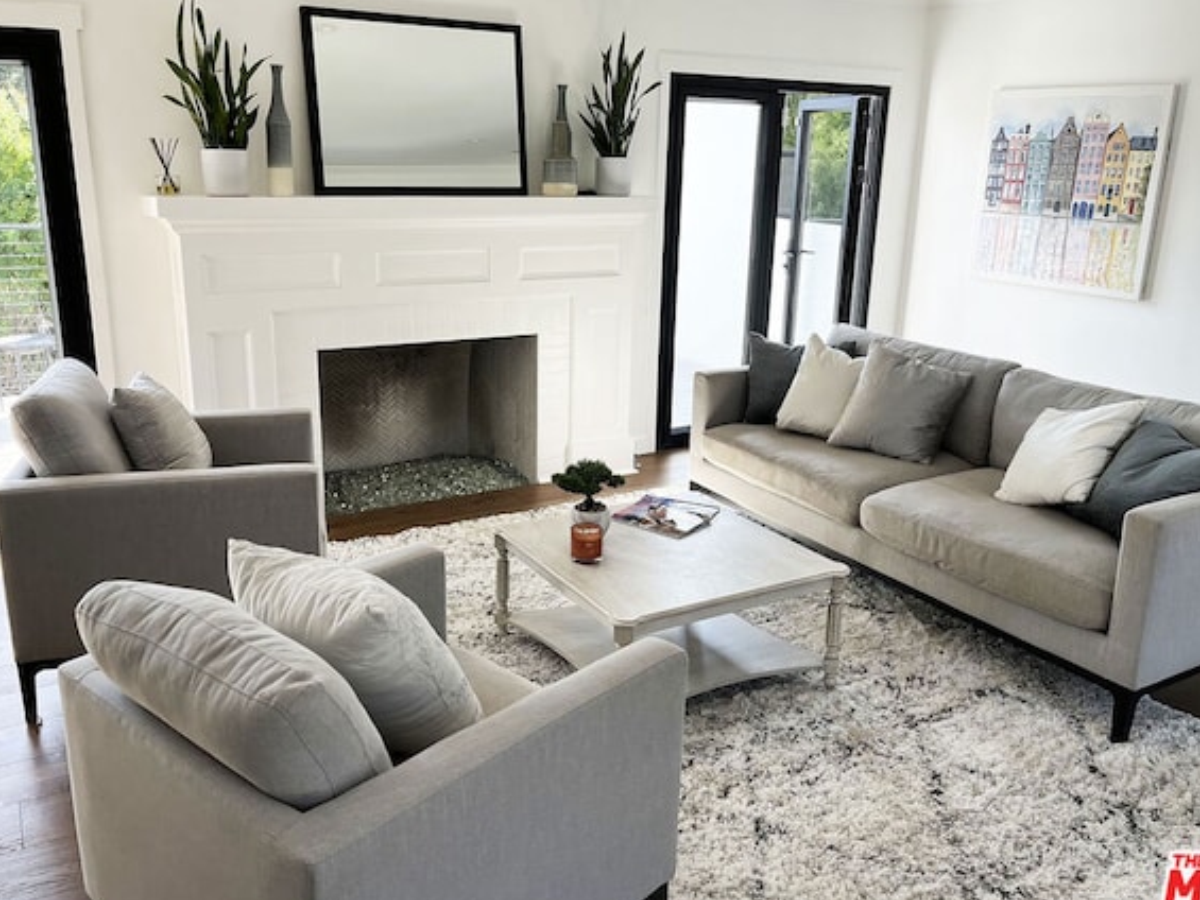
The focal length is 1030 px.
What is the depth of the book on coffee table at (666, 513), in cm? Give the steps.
Edges: (618, 508), (712, 522)
True size ≈ 30.9 cm
Apparent size = √((712 - 618)² + (522 - 508)²) = 95 px
Distance = focal length · true size / apparent size = 1030 · 30.9 / 95 = 335.0 cm
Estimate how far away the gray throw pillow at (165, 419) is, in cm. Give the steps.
Edges: (116, 431), (204, 432)
True size ≈ 25.2 cm
Apparent size = √((204 - 116)² + (432 - 431)²) = 88 px
Distance = focal length · true size / apparent size = 1030 · 25.2 / 88 = 295.0 cm
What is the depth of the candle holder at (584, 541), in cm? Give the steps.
Edges: (586, 523), (586, 565)
True size ≈ 12.1 cm
Apparent size = 565 - 523 = 42 px
Distance = focal length · true size / apparent size = 1030 · 12.1 / 42 = 296.7 cm
